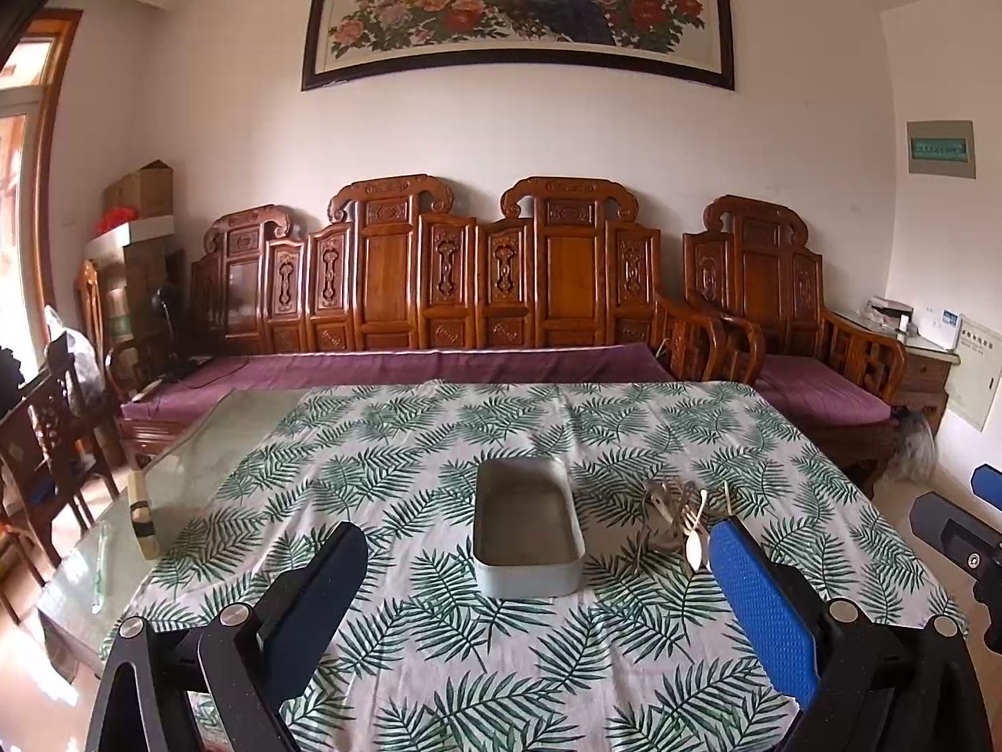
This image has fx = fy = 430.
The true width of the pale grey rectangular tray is 137 millimetres.
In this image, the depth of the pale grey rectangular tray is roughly 506 millimetres.
